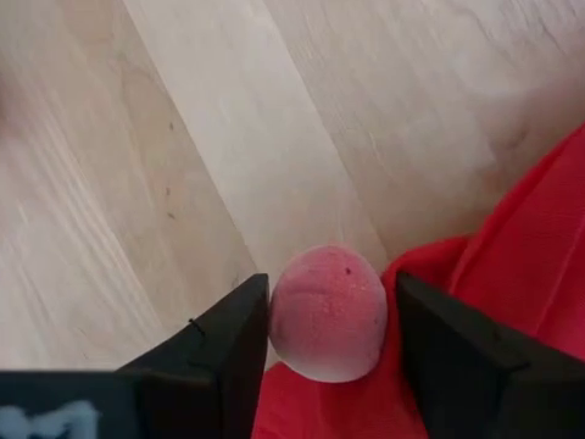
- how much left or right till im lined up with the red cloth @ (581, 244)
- right 0.076 meters
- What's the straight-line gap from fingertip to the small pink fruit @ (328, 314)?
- 0.014 meters
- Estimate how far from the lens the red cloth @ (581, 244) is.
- 0.117 meters
